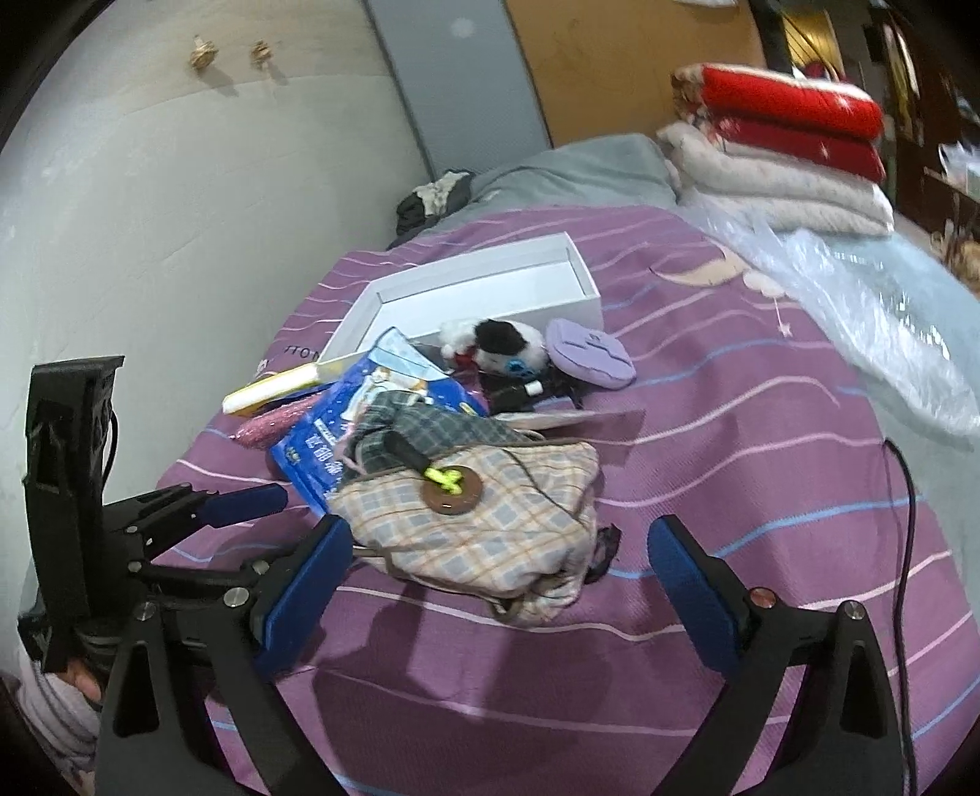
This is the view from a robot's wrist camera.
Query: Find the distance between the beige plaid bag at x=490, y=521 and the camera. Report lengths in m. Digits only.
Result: 0.131
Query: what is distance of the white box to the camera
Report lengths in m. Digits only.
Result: 0.437
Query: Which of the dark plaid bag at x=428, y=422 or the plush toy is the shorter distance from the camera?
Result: dark plaid bag
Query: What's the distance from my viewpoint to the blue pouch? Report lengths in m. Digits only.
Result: 0.229
